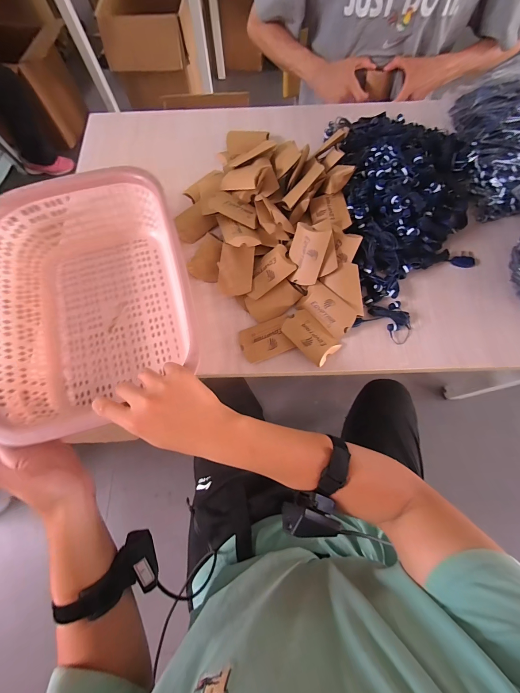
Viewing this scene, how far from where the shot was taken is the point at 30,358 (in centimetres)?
42.7

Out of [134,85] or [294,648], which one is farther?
[134,85]

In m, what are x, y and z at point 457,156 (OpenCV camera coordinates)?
(0.362, -0.347, 0.539)

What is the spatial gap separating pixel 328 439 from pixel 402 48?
824mm

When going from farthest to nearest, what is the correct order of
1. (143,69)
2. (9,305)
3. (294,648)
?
(143,69) > (9,305) > (294,648)

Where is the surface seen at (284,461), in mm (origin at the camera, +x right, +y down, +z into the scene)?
(28, 128, 330)

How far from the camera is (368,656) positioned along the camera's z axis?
0.238m

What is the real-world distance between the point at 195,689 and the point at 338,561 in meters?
0.215

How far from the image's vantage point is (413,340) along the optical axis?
46.4cm

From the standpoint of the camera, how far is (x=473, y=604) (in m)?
0.246

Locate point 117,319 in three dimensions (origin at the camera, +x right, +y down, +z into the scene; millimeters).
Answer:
(-229, -43, 474)

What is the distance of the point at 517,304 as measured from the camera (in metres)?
0.461

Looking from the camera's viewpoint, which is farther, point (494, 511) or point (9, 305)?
point (494, 511)

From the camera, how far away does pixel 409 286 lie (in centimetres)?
48.6

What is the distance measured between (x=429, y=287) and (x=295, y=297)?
0.220m

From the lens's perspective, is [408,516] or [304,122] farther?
[304,122]

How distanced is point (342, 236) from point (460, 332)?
239mm

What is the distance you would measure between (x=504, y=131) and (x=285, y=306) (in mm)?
450

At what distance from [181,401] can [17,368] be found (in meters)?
0.257

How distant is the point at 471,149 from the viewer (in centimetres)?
51.8

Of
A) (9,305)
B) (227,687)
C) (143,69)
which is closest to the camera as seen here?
(227,687)

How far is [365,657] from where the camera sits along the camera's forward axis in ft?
0.782

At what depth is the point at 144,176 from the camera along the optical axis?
0.440m
